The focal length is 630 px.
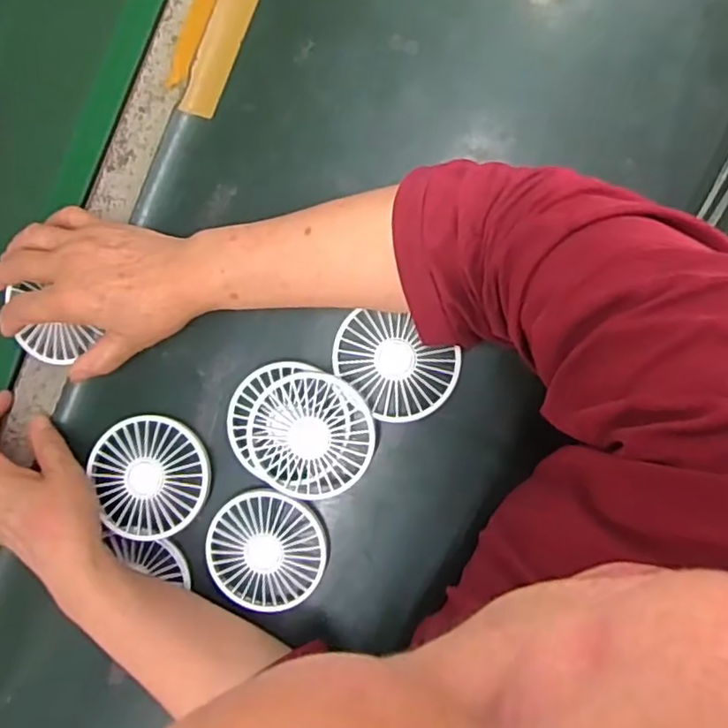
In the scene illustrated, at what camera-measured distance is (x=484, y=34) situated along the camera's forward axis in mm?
426

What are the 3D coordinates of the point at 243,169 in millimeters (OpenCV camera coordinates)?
(-86, -139, 453)

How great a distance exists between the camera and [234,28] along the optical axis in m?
0.441

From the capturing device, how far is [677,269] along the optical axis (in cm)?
24.5

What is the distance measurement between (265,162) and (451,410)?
22.0cm

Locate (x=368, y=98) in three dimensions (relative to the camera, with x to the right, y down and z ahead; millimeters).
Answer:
(3, -183, 438)

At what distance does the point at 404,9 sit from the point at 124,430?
1.167 feet

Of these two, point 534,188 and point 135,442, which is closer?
point 534,188

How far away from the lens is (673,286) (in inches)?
9.37

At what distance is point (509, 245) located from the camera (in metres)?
0.336

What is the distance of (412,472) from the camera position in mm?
460

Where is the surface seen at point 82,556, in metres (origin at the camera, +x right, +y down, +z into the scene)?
(-0.182, 0.124, 0.410)

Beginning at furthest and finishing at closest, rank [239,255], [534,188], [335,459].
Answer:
[335,459] → [239,255] → [534,188]

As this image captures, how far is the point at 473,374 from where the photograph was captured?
0.443 meters

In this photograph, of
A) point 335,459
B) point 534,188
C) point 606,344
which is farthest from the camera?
point 335,459

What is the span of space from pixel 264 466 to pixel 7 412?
0.673ft

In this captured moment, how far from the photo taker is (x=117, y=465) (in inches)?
18.55

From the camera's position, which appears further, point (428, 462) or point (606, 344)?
point (428, 462)

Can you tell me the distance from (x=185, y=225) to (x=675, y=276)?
0.328m

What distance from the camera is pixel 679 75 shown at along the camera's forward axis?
1.372ft

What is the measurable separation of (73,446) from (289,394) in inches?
6.57

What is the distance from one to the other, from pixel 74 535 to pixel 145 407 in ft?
0.331
